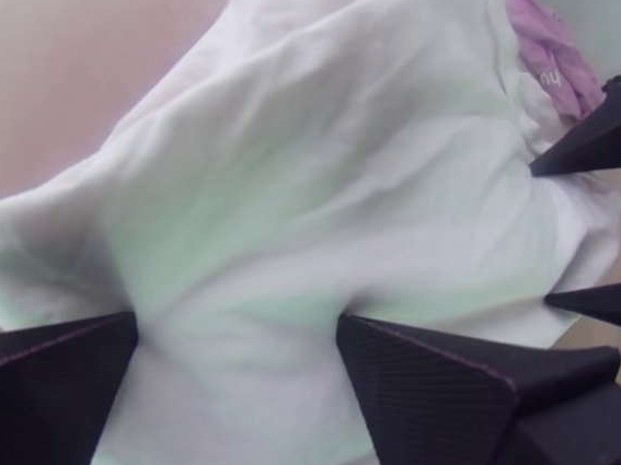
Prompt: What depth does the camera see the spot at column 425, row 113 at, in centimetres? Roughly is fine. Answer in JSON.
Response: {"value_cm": 14}

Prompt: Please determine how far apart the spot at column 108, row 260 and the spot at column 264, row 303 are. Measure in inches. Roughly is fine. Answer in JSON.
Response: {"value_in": 2}

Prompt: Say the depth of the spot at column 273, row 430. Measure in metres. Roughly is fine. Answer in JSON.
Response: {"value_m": 0.11}

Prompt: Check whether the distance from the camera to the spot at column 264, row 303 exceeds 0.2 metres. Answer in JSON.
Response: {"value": false}

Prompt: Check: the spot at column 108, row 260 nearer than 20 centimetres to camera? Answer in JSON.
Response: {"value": true}

